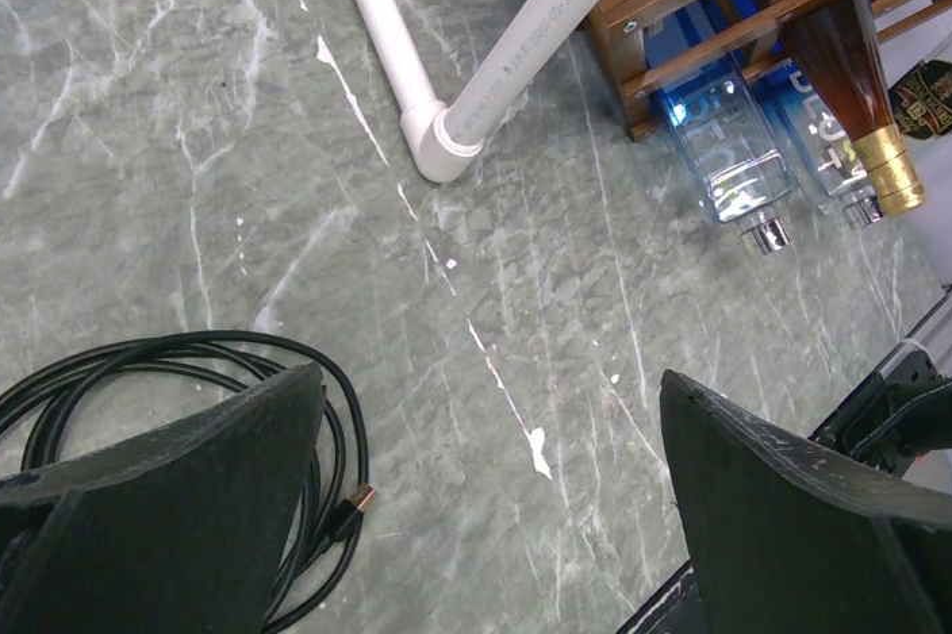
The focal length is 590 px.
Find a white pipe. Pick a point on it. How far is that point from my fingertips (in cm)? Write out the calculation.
Where the fingertips would meet: at (489, 381), depth ≈ 14.9 cm
White pipe: at (537, 31), depth ≈ 27.0 cm
Ahead = object depth - fingertip depth = 27.0 - 14.9 = 12.1 cm
Right of the fingertips ≈ 1.7 cm
Down from the fingertips ≈ -14.8 cm
Straight-line distance = √(ahead² + right² + down²) = √(12.1² + 1.7² + (-14.8)²) = 19.2 cm
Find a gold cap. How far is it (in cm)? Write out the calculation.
Location: (883, 154)
Edges: (874, 133), (907, 210)
Size in the image = √((907 - 874)² + (210 - 133)²) = 84 px
Real size ≈ 6.0 cm
Distance from the camera = focal length · real size / size in the image = 590 · 6.0 / 84 = 42.1 cm
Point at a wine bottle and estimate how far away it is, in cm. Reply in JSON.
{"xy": [832, 35], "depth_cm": 41.2}
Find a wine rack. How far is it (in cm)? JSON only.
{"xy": [617, 39], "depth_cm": 30.0}
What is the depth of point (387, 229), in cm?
36.9
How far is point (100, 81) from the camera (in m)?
0.313
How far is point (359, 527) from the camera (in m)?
0.307
